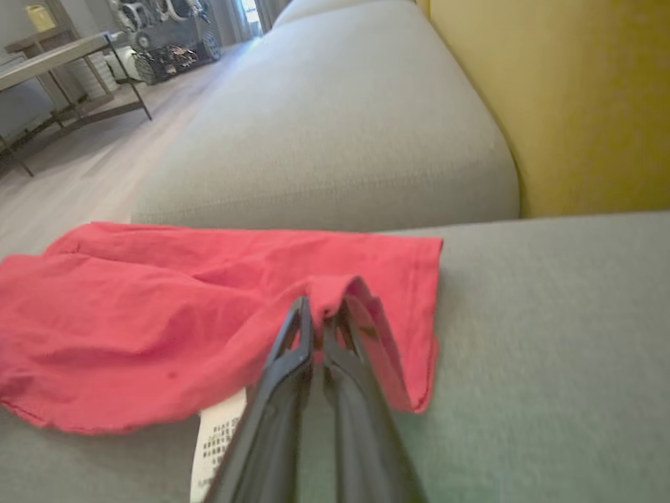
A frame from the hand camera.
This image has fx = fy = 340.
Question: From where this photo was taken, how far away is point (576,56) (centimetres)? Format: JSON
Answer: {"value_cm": 33.2}

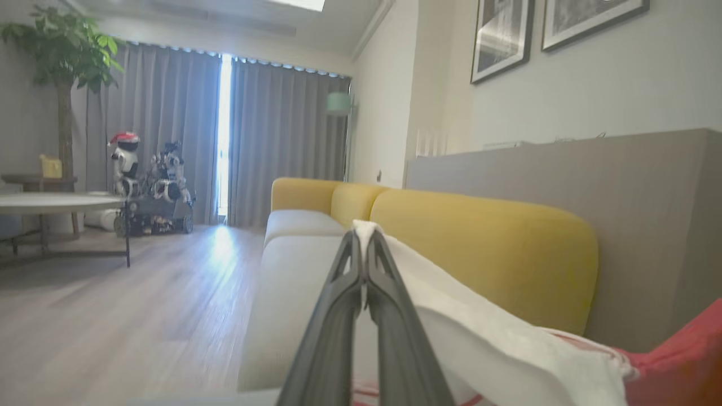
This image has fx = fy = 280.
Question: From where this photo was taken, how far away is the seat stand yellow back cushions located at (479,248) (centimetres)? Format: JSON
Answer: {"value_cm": 77.5}

